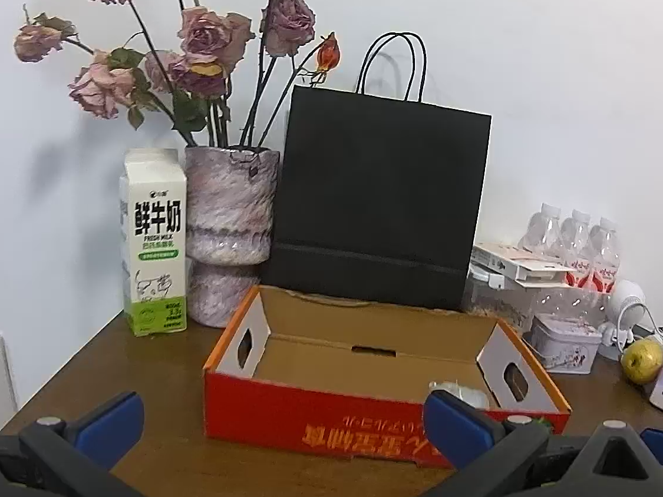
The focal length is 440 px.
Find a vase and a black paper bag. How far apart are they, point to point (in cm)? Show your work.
Vase: pixel (232, 184), depth ≈ 52.0 cm
Black paper bag: pixel (376, 205), depth ≈ 52.9 cm
Difference across the image ≈ 17.7 cm
Depth difference = 52.9 − 52.0 = 0.9 cm
Distance = √(difference across the image² + depth difference²) = √(17.7² + 0.9²) = 17.7 cm
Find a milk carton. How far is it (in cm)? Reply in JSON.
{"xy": [154, 179], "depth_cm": 49.6}
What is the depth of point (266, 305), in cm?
56.4
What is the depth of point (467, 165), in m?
0.490
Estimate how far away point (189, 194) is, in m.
0.540
